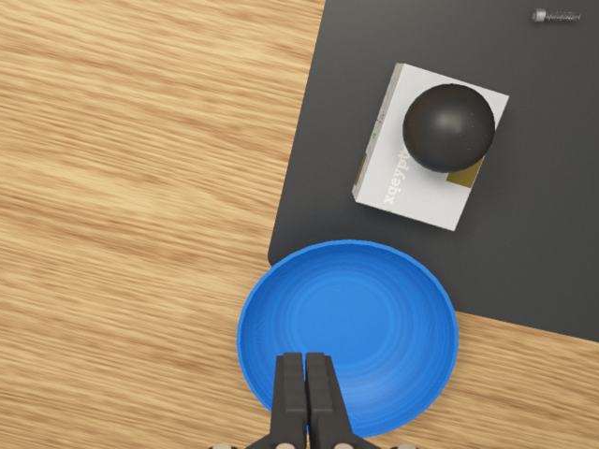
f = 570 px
Input: Does the camera see pixel (14, 394) from a shorter distance than the bolt at (553, 16)?
Output: Nope.
Input: From where the camera sits, does the bowl at (357, 325) lie nearer than the box at (397, 170)?
Output: Nope.
Input: In this picture, how far from the camera is the ball at (448, 128) in cm? Number only.
Output: 34.0
Input: Is pixel (138, 10) nearer than 22 cm to the camera or not?
Output: Nope.
Input: Let me check the distance from the bowl at (357, 325) to the bolt at (553, 16). I need it in cm. Number only.
Output: 27.1
